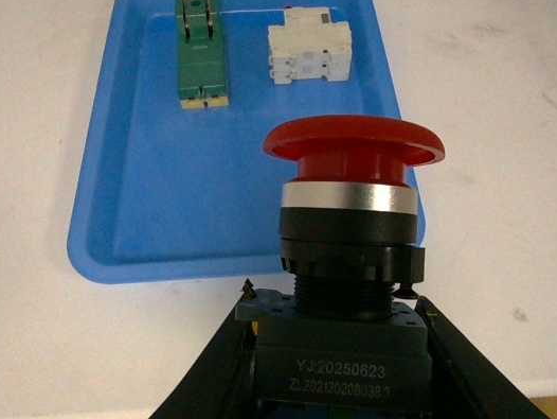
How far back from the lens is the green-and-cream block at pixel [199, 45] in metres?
0.390 metres
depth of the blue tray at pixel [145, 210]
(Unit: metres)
0.349 metres
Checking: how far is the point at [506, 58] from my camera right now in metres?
0.424 metres
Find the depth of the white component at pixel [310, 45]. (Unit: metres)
0.380 metres
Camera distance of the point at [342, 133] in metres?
0.076 metres
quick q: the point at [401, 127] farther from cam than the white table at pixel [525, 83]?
nope
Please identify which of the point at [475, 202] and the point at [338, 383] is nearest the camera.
the point at [338, 383]
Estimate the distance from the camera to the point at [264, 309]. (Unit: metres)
0.080 metres
